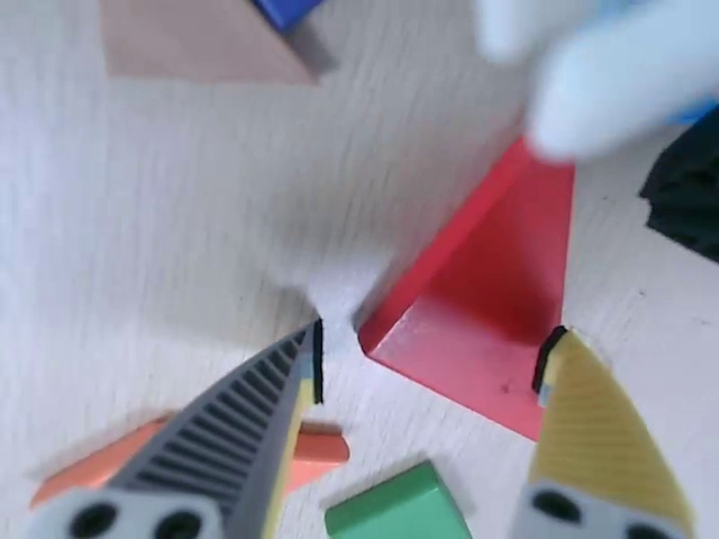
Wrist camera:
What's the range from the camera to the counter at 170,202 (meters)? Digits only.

0.095

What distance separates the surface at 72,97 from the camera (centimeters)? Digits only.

8.5

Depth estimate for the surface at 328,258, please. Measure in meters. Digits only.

0.106

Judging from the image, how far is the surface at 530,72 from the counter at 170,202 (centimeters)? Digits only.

7.3

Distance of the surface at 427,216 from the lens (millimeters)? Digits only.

107

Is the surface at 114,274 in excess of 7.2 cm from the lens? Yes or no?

Yes

